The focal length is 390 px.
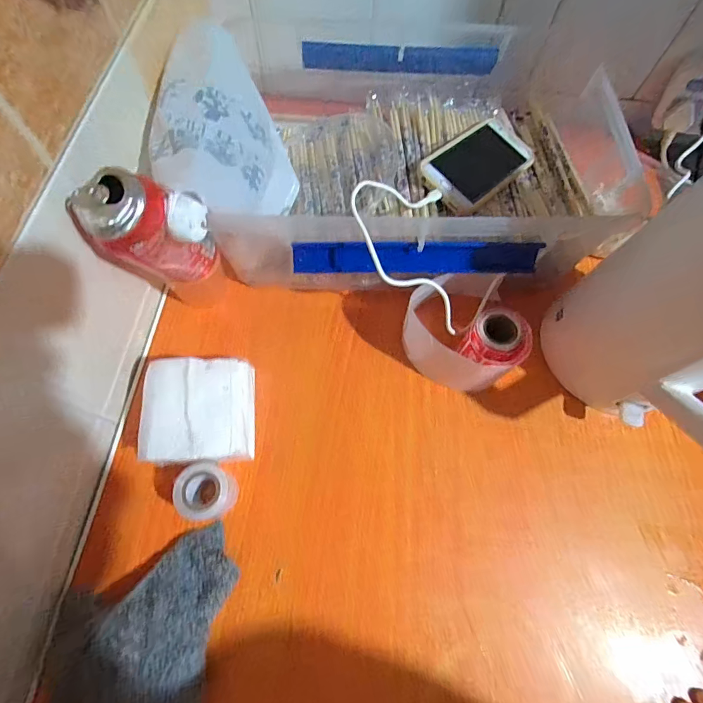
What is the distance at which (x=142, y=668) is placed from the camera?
281mm

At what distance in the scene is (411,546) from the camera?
0.357 m

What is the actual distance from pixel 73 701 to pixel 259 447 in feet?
0.732

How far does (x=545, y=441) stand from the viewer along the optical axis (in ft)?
1.301

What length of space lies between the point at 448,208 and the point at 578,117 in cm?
29.0

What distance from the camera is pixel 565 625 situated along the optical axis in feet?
1.112

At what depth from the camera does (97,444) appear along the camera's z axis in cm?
35.7

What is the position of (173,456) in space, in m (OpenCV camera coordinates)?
(-0.156, 0.092, 0.338)

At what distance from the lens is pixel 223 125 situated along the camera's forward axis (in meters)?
0.368

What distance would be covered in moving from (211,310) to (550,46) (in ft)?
1.740

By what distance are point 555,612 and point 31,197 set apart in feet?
1.729

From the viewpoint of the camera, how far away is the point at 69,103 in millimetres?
284

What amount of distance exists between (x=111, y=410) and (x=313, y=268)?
0.238m

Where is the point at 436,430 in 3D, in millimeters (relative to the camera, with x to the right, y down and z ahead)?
(87, 81, 396)

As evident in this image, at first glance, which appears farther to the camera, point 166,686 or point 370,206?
point 370,206

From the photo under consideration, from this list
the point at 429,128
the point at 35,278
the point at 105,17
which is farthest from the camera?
the point at 429,128

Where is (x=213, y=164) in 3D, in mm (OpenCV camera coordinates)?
(-119, -162, 335)

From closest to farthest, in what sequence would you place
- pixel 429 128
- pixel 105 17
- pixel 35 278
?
pixel 35 278
pixel 105 17
pixel 429 128

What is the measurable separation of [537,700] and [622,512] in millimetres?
181

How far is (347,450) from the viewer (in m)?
0.386

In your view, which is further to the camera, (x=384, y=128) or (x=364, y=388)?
(x=384, y=128)

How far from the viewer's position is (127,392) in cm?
39.4

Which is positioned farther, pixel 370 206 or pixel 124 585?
pixel 370 206
